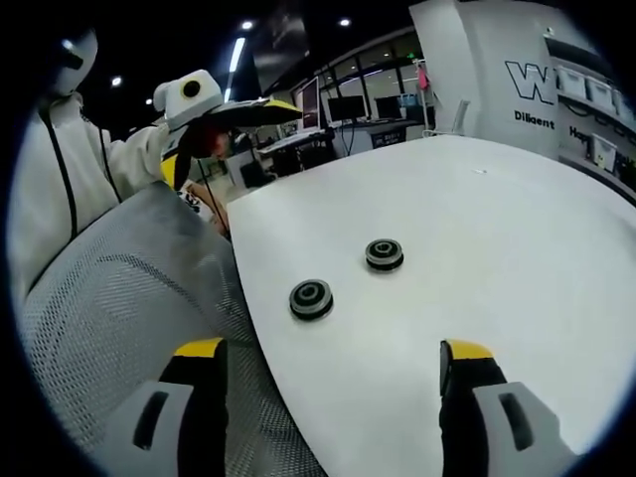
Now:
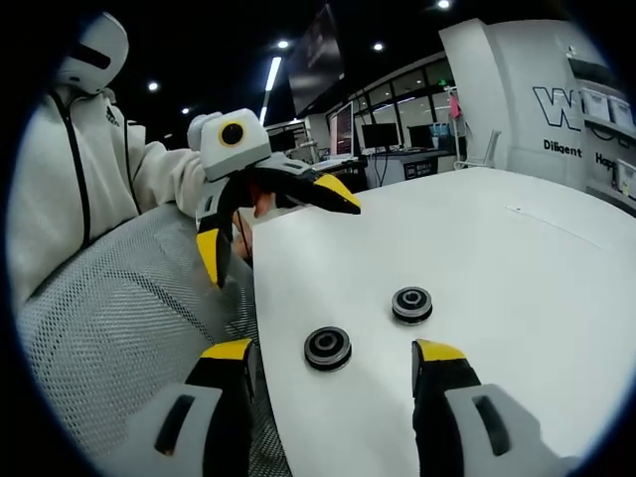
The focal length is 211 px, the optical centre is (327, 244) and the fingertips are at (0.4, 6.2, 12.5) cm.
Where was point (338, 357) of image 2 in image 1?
[321, 305]
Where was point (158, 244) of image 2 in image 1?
[143, 226]
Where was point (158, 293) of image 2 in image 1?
[149, 270]
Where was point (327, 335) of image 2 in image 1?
[309, 286]
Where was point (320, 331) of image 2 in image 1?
[302, 284]
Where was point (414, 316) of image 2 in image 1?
[387, 263]
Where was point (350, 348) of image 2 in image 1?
[331, 296]
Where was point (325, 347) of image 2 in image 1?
[308, 297]
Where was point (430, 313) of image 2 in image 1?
[402, 261]
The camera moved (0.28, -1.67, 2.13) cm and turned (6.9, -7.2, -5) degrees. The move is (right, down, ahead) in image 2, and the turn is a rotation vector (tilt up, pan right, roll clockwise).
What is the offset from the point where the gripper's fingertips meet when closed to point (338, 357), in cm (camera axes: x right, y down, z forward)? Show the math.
Same point in image 1: (321, 305)
Lens distortion: too large to triangulate
Depth by eye: about 15.9 cm
Right of the camera: about 0.9 cm
Down from the camera: about 9.4 cm
Offset = (right, down, depth) - fingertips = (0.9, 9.4, 15.9) - (0.4, 6.2, 12.5) = (0.5, 3.2, 3.4) cm
Would closing now pinch that exact spot? no
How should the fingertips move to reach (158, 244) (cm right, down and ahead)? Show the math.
Same point in image 1: (143, 226)
Lens distortion: too large to triangulate
Depth by eye: about 19.1 cm
Right of the camera: about -20.1 cm
Down from the camera: about 0.0 cm
Offset = (right, down, depth) - fingertips = (-20.1, 0.0, 19.1) - (0.4, 6.2, 12.5) = (-20.5, -6.2, 6.6) cm
Would closing now pinch that exact spot? no
